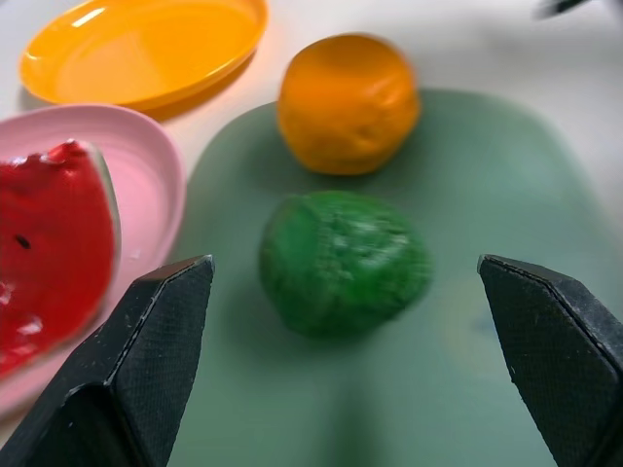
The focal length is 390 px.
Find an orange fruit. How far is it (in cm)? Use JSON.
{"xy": [348, 107], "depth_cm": 16.8}
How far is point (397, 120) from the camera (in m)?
0.175
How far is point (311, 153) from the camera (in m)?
0.185
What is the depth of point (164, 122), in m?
0.261
